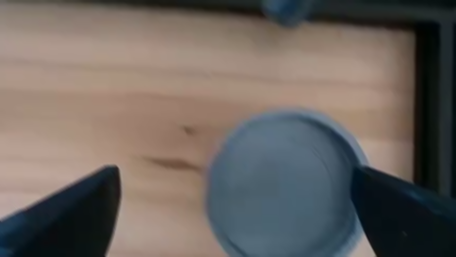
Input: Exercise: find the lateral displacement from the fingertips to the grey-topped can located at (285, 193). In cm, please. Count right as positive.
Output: +2.2
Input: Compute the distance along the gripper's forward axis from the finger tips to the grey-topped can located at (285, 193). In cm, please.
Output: 2.8
